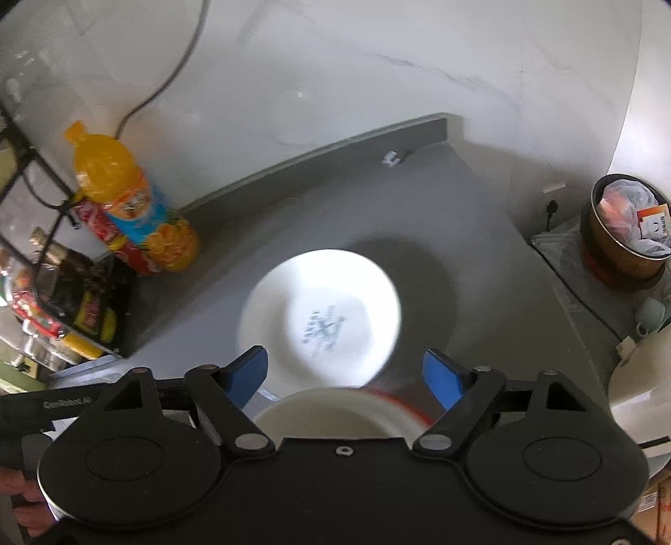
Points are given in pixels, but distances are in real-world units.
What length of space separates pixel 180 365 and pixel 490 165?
641 millimetres

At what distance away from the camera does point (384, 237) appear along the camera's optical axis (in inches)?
15.37

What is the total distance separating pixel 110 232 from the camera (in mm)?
380

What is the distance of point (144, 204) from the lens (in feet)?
1.141

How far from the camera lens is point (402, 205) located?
1.349ft

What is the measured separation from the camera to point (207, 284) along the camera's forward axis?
0.426 meters

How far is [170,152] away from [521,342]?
51.7 centimetres

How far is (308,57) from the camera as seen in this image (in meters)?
0.327

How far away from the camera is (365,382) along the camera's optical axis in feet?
0.905

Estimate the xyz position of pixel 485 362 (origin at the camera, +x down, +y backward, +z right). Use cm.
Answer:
(8.3, -28.0, 13.8)

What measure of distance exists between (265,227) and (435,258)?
0.253 m

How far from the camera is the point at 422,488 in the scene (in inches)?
1.74

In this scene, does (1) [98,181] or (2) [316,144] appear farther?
(2) [316,144]

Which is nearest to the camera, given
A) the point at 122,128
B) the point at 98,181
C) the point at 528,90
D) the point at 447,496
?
the point at 447,496

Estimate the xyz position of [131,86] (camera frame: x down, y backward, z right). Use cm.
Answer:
(-25.2, -27.8, -28.2)

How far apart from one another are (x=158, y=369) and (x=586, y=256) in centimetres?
81.4

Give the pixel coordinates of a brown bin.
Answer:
(625, 235)

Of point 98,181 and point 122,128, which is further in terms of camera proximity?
point 122,128

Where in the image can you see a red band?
[403, 405]
